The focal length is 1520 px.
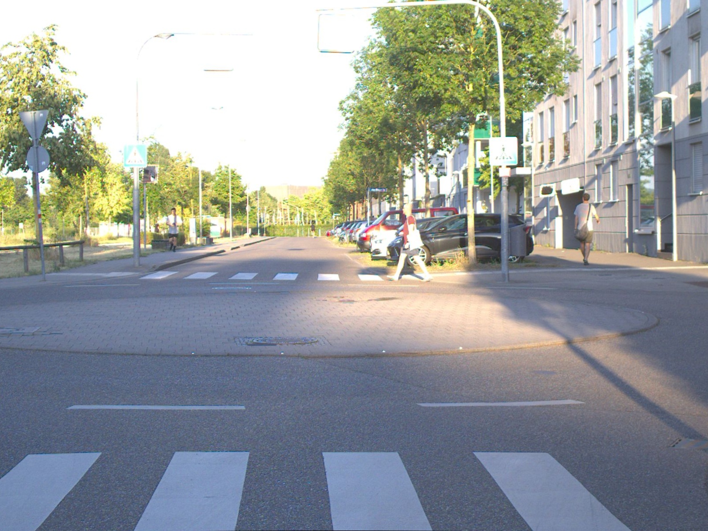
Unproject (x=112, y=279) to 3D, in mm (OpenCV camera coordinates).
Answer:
(-5308, 313, 33245)

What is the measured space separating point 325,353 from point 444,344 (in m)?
1.83

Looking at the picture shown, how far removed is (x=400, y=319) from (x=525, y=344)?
361 cm

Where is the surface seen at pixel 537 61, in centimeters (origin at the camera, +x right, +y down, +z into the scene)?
(492, -544, 4070)

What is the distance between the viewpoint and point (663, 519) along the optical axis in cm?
825

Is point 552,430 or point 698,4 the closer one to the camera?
point 552,430

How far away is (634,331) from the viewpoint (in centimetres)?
1974

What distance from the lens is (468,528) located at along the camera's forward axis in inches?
315

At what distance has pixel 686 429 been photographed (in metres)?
11.8

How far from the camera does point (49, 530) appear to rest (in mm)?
7760

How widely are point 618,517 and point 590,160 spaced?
166 ft

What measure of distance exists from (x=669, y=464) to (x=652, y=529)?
2.19 metres

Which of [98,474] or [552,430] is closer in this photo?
[98,474]

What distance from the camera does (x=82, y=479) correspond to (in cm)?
930

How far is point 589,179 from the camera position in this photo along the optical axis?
2226 inches

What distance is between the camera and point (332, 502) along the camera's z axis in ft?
28.2

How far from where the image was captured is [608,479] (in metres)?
9.57

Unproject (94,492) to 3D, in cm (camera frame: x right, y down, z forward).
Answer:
(-151, 131, 882)

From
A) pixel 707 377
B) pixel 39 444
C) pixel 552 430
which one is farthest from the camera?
pixel 707 377

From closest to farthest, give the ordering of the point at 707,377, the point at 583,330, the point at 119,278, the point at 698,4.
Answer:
the point at 707,377, the point at 583,330, the point at 119,278, the point at 698,4

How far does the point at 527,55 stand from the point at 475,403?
84.8ft

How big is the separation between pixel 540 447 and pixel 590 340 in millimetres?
7982

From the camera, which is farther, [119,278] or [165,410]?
[119,278]
